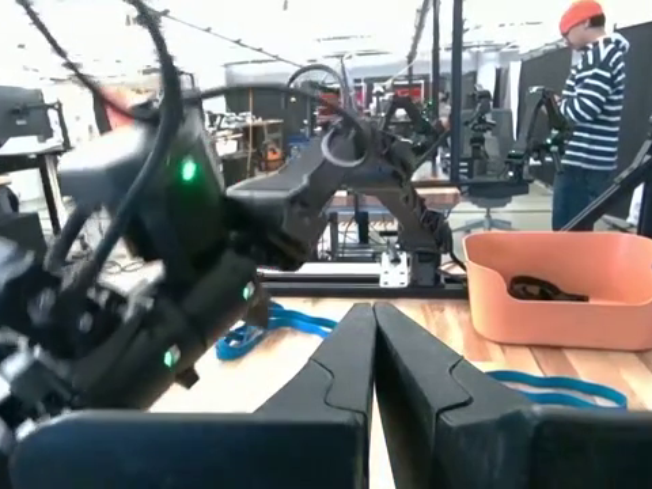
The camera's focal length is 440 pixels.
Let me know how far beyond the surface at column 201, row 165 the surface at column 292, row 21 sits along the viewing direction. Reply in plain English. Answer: Roughly 181.1 inches.
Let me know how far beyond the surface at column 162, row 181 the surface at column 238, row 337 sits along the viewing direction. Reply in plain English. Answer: Roughly 17.6 inches.
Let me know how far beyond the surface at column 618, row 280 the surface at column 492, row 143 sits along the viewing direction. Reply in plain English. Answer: Roughly 59.5 inches.
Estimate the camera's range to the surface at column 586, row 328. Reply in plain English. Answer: Roughly 22.4 inches.
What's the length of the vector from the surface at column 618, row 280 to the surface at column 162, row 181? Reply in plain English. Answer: About 28.2 inches, straight-line.
